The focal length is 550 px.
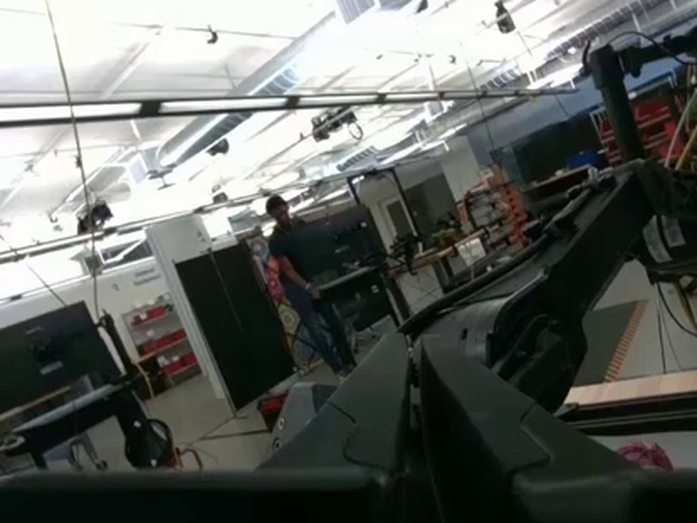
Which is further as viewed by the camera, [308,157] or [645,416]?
[308,157]

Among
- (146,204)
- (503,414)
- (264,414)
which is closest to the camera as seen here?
(503,414)

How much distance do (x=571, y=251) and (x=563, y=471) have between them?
0.267 meters

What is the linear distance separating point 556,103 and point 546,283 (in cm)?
548.2

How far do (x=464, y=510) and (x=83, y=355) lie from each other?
3.560m

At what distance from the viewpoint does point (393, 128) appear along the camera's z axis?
5.474 m

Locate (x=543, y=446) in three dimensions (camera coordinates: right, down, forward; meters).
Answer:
(0.023, 0.021, 0.062)

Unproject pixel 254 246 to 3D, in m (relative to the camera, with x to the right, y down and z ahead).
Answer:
(-0.954, -0.155, 5.586)

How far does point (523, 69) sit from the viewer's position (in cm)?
515.7

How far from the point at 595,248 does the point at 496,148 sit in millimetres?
5275

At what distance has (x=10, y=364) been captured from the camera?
3016 millimetres

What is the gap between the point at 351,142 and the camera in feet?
18.210

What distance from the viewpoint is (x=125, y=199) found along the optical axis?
16.942ft

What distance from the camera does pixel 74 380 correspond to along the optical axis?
10.377 ft

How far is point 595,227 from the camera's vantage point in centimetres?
31.8

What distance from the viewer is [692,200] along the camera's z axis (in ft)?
1.197

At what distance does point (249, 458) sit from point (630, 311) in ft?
8.935

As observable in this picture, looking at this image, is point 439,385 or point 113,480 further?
point 439,385

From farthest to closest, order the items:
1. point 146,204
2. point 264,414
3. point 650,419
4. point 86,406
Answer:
point 146,204 → point 264,414 → point 86,406 → point 650,419

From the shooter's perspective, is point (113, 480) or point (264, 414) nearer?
point (113, 480)

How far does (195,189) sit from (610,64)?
15.777ft

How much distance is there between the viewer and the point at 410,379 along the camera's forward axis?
85mm

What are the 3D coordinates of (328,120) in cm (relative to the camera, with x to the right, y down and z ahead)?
(-19.8, -141.4, 546.6)
